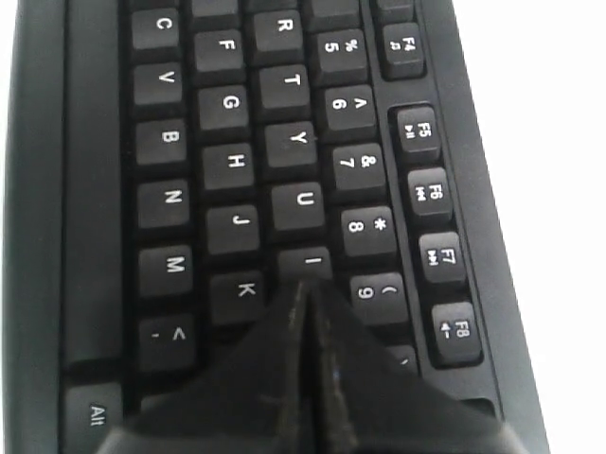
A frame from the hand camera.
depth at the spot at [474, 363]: 12 centimeters
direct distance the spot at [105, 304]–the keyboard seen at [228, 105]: 7 centimeters
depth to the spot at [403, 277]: 13 centimeters
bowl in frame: no
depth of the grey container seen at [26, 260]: not found
